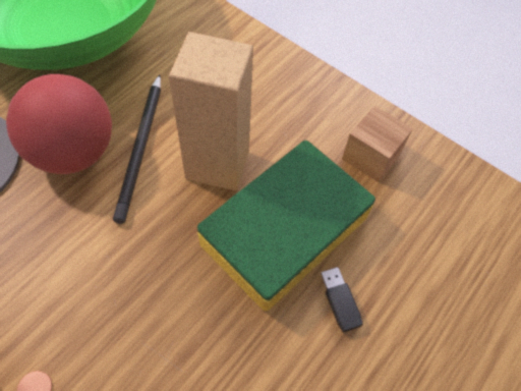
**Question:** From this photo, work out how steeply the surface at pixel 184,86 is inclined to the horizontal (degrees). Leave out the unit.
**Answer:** 90

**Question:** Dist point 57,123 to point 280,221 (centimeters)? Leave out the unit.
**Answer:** 15.1

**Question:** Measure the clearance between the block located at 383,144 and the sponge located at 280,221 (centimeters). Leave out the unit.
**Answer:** 2.2

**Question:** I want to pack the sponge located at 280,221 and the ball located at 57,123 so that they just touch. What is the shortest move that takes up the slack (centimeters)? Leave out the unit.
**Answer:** 8.6

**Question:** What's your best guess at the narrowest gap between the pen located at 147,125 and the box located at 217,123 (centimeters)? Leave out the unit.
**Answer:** 3.3

